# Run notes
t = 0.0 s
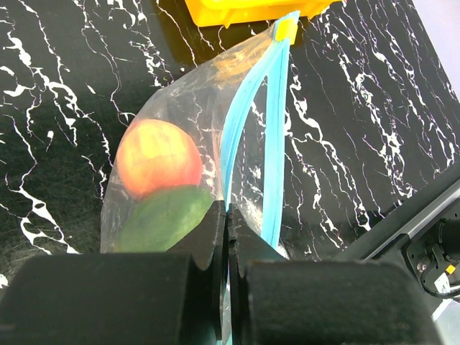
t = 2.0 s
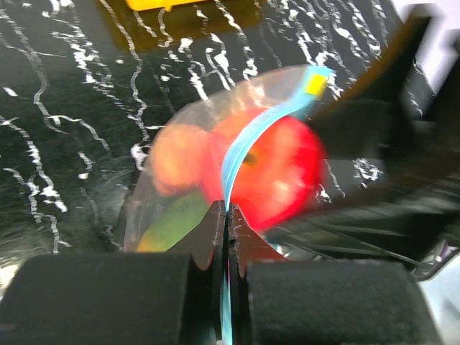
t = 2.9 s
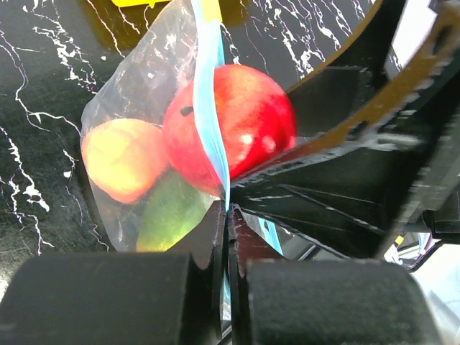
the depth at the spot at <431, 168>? Roughly 9 centimetres.
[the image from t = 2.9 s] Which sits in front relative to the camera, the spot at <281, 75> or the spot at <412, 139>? The spot at <412, 139>.
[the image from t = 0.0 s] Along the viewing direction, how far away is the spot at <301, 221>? Roughly 35 centimetres.
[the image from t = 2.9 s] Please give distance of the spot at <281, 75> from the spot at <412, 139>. Roughly 34 centimetres.
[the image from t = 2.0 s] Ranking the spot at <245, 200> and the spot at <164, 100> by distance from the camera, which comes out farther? The spot at <164, 100>.
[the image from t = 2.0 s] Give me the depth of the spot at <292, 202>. Roughly 16 centimetres.
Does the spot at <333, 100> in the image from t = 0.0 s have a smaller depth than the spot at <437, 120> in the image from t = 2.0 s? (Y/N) N.
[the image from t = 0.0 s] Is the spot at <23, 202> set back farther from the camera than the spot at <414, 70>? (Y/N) N.
